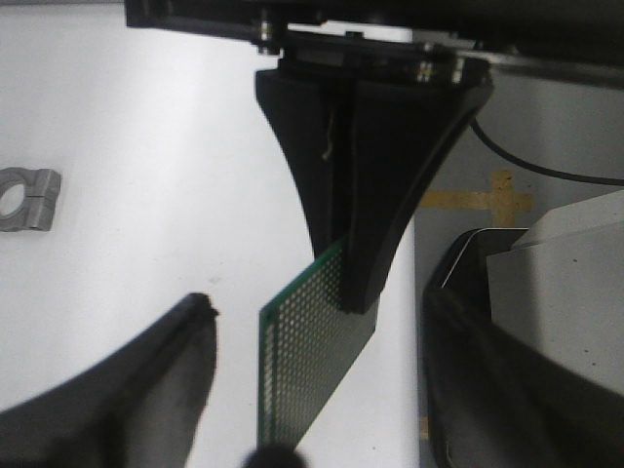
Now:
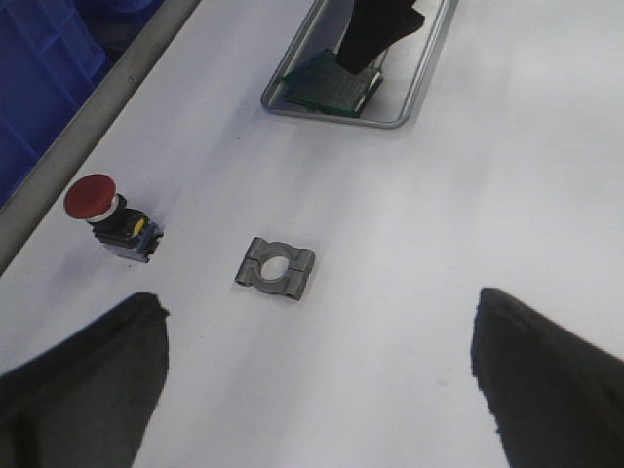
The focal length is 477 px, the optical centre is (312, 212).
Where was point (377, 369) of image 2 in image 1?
[147, 283]
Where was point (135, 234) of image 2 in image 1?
out of view
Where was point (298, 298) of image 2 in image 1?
[48, 228]
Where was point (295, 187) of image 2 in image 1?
[27, 95]
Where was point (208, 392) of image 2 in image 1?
out of view
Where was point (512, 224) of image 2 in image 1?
hidden
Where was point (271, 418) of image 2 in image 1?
[36, 367]
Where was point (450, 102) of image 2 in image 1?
out of view
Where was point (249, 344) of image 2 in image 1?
out of view
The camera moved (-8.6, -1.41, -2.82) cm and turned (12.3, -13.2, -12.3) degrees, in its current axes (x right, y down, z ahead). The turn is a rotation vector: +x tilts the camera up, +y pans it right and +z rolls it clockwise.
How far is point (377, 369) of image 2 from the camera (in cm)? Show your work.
In image 1: (147, 283)
Lens distortion: small
Without the rotation = (147, 283) rotated by (-12.3, 13.2, 12.3) degrees = (236, 359)
Shift in x = 236 - 377 = -141 px
Pixels from centre = 236 - 312 = -76 px
Depth = (focal length * move right - pixels from centre * move ahead) / shift = (477 * (-8.6) - (-76) * (-2.82)) / (-141) = (-4102.2 - 214.32) / (-141) = -4316.52 / (-141) = 30.6 cm
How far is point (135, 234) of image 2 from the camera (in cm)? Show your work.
In image 1: out of view, so can't triangulate
Estimated depth ≈ 36.7 cm
